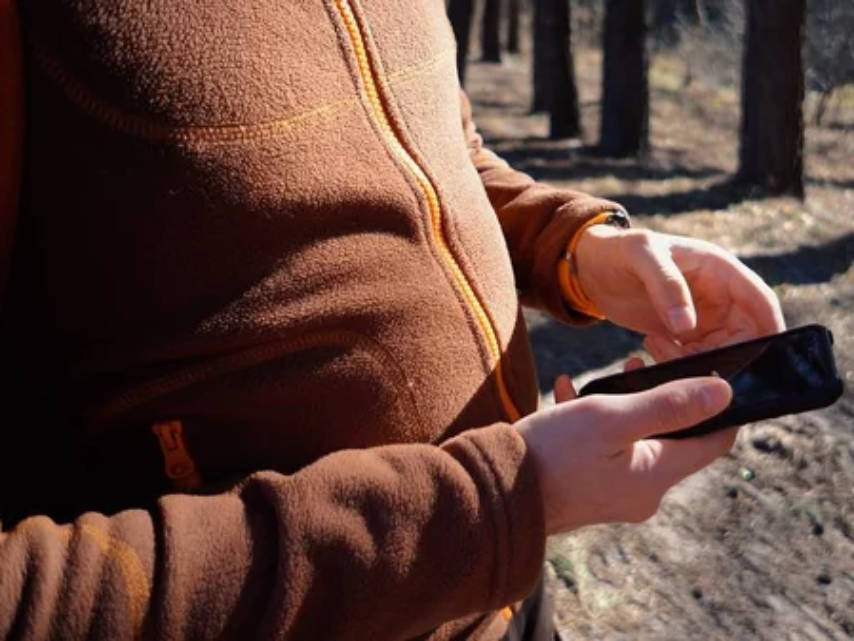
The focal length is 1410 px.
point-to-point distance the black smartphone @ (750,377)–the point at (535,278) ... 17.6 centimetres.
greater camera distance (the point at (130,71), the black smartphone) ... The black smartphone.
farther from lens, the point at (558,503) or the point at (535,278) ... The point at (535,278).
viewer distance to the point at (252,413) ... 66.1 centimetres.
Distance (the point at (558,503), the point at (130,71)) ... 27.6 centimetres.
